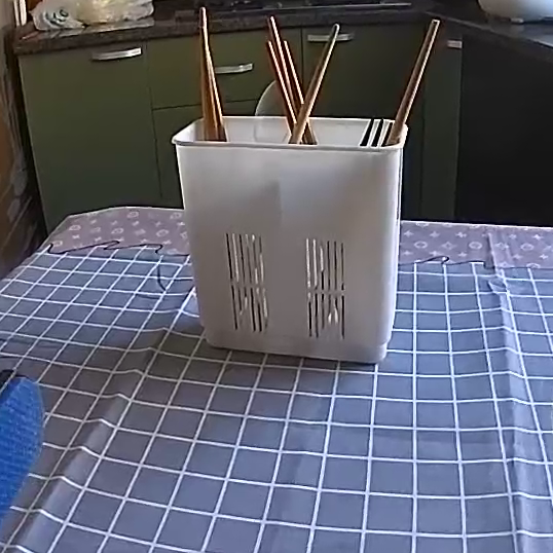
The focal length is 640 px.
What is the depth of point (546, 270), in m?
0.533
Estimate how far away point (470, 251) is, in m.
0.575
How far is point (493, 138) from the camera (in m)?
1.575
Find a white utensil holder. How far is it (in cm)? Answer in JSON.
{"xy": [293, 229], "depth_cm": 39.5}
